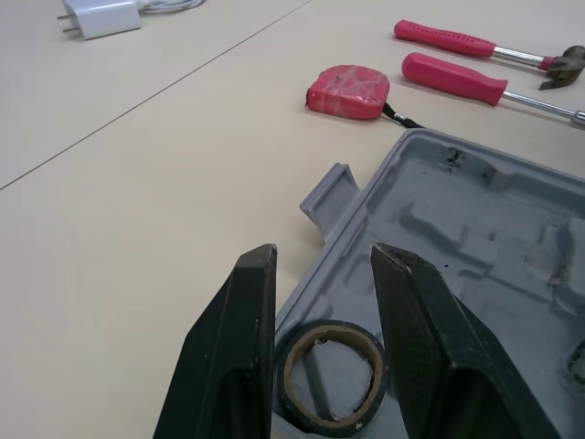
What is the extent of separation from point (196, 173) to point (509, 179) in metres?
0.193

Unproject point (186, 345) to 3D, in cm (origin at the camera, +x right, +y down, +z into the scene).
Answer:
(-2.0, 2.2, 6.4)

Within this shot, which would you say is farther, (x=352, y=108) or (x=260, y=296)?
(x=352, y=108)

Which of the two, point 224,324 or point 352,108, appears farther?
point 352,108

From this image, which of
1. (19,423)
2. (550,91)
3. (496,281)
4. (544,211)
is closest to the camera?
(19,423)

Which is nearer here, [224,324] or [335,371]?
[224,324]

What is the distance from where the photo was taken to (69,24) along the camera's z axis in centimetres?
39.9

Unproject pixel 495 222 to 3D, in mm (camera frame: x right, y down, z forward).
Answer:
(112, 1, 200)

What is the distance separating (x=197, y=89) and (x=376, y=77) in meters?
0.150

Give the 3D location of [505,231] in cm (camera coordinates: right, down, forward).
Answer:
(11.4, 0.6, 19.5)

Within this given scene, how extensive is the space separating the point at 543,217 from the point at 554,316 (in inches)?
2.61

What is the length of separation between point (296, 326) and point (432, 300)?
8.5cm

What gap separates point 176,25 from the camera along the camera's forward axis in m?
0.401

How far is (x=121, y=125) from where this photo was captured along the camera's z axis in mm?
268

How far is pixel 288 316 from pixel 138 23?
15.40 inches

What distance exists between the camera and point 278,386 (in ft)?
0.425

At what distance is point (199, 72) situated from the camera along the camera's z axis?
32.5 centimetres

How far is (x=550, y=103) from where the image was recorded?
305mm

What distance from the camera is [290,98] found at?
0.298 m

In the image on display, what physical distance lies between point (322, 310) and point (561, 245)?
0.429 ft

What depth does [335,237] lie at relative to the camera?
16.8cm

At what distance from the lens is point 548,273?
0.569ft

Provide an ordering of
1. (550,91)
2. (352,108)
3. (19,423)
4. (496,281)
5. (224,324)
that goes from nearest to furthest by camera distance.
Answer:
(224,324)
(19,423)
(496,281)
(352,108)
(550,91)
